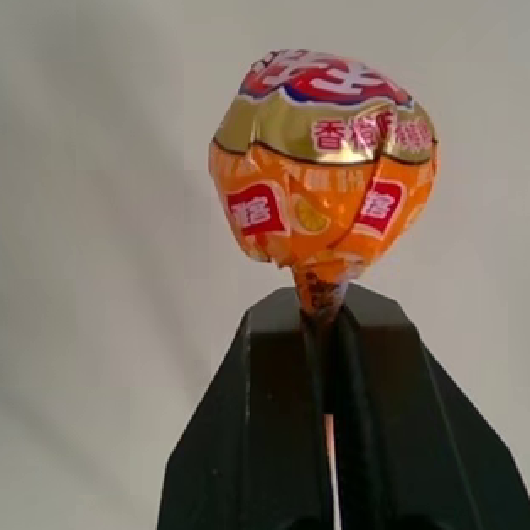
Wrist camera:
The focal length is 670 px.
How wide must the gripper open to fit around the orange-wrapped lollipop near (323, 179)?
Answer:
Close to 28 millimeters.
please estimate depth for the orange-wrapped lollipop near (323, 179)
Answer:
I'd estimate 79 millimeters.
